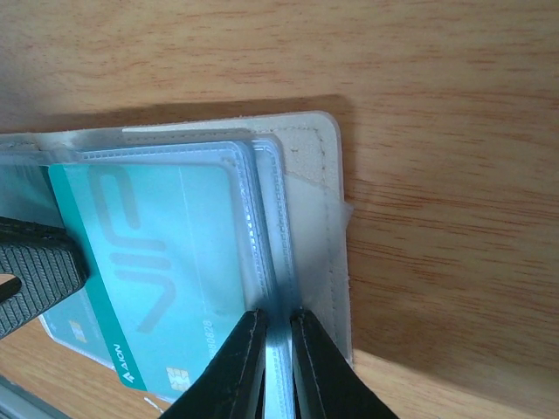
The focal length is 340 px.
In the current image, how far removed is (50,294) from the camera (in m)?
0.104

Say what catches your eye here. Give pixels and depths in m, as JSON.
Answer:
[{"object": "beige cover", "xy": [325, 175], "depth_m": 0.075}]

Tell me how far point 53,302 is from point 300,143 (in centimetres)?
9.2

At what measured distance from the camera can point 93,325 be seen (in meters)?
0.137

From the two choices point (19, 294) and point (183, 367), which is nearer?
point (19, 294)

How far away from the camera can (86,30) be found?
0.095 metres

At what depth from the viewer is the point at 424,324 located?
8.3 centimetres

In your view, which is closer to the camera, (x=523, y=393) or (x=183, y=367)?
(x=523, y=393)

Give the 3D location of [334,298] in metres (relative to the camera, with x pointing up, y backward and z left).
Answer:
(-0.023, -0.087, -0.015)

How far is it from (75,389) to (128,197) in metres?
0.161

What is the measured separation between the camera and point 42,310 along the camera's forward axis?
10.3cm

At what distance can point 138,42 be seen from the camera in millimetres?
89

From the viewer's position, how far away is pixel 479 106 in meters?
0.062

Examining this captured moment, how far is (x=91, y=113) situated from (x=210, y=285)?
6.6cm

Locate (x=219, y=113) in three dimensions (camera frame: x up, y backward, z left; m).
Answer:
(0.023, -0.086, 0.014)

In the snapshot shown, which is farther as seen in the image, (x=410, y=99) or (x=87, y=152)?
(x=87, y=152)

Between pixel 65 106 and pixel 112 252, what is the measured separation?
0.163 feet

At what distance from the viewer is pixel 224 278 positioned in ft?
0.307
